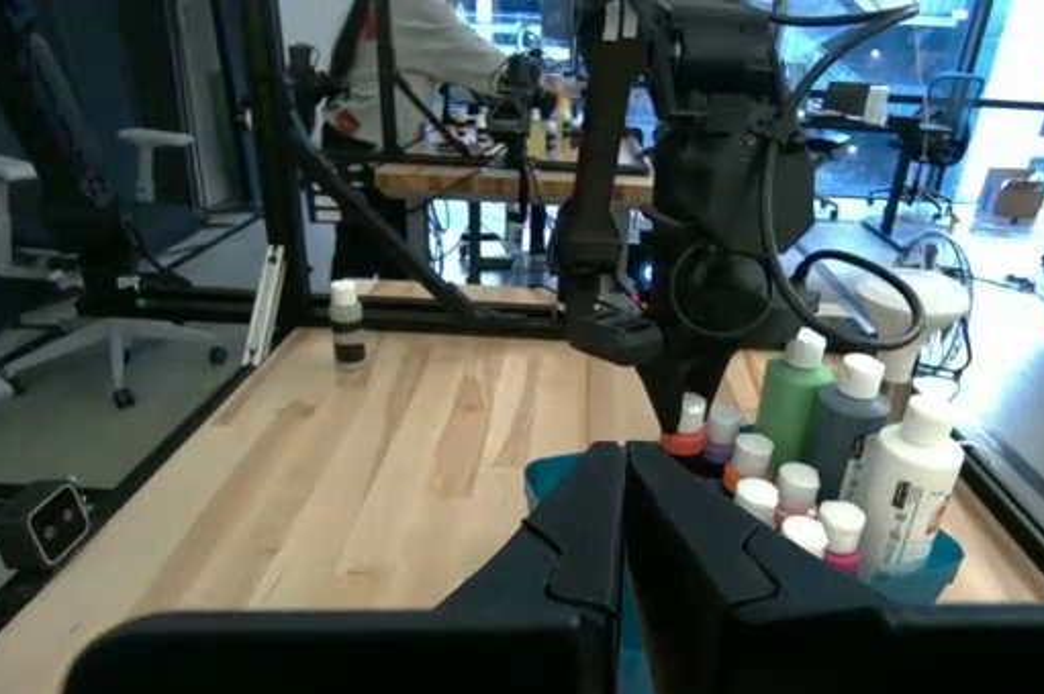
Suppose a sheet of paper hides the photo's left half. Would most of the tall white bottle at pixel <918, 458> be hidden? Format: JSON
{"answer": "no"}
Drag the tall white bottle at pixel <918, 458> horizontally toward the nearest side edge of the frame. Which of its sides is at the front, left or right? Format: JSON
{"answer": "right"}
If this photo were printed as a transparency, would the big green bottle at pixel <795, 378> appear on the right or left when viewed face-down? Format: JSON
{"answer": "left"}
